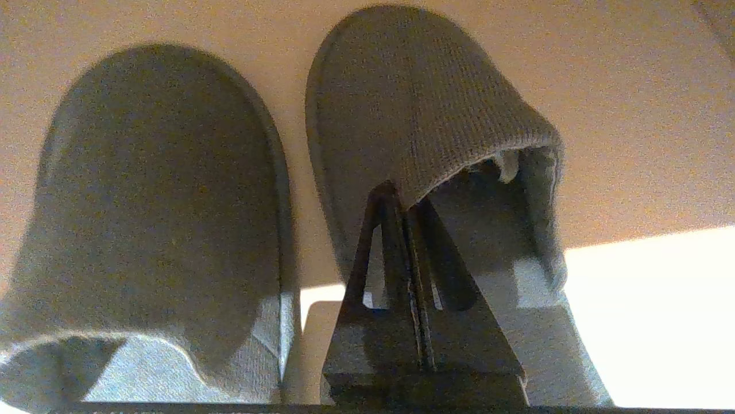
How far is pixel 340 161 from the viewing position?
0.536 ft

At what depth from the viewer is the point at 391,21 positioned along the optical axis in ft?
0.57

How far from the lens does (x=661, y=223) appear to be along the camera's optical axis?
19.2 cm

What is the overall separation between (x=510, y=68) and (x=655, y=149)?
9.0 centimetres

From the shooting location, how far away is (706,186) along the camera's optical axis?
0.640 feet

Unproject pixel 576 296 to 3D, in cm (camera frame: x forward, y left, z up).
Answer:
(18.9, -10.7, -4.6)

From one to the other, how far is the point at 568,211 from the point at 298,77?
15.6 centimetres

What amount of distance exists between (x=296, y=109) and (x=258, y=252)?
0.256ft

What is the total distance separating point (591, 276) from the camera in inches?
7.49

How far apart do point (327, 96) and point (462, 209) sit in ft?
0.27

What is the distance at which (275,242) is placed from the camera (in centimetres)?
16.1

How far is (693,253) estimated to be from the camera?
0.19 meters

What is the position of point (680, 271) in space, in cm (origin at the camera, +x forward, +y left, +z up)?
(19.2, -16.3, -3.3)

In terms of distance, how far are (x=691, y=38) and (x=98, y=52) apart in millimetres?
323

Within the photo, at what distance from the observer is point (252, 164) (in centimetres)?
16.2

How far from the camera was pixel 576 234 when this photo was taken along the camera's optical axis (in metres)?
0.19

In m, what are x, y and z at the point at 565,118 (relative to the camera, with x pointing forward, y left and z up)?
(0.197, -0.105, 0.048)

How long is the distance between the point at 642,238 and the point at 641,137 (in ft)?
0.18
